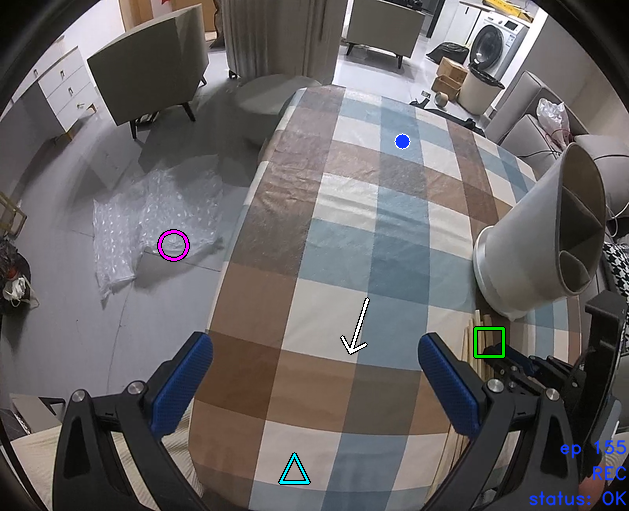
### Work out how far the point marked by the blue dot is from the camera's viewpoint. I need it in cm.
29.4

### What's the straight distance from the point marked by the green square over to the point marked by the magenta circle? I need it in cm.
64.5

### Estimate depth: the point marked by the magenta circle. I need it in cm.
52.9

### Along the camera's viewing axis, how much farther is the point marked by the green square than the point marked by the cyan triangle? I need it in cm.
4.9

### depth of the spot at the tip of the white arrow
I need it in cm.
19.3

